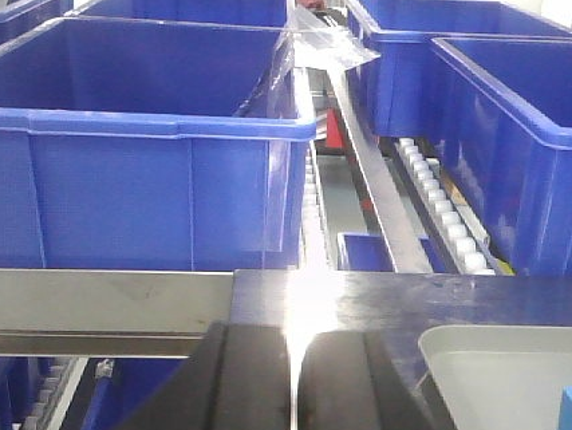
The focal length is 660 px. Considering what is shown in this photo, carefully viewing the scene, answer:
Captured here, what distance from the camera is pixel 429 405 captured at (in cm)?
39.7

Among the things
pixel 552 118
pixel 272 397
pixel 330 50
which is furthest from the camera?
pixel 552 118

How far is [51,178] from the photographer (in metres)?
0.563

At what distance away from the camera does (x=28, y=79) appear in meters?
0.806

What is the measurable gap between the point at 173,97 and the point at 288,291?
51.4cm

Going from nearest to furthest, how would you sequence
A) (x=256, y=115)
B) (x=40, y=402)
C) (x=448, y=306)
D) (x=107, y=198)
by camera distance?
(x=448, y=306)
(x=107, y=198)
(x=256, y=115)
(x=40, y=402)

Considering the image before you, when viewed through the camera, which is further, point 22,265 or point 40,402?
point 40,402

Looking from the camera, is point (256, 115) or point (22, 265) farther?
point (256, 115)

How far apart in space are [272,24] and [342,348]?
1.278 meters

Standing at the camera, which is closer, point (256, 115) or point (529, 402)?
point (529, 402)

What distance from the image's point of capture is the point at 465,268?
0.697 m

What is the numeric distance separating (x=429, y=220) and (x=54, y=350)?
46.0 centimetres

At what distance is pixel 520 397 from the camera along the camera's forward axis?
0.402m

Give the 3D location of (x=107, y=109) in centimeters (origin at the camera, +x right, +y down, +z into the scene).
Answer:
(-26.2, -15.6, 97.3)

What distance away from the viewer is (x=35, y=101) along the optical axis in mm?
820

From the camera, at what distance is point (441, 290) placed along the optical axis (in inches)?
22.10

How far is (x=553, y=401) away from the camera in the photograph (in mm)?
400

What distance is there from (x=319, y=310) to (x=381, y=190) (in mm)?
307

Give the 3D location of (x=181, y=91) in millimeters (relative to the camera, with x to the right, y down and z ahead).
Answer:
(-153, -180, 967)

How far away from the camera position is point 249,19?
4.344 feet

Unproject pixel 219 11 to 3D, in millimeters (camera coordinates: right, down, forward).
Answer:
(-134, -406, 1323)

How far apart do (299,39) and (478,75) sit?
23.1cm

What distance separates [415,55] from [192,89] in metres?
0.334
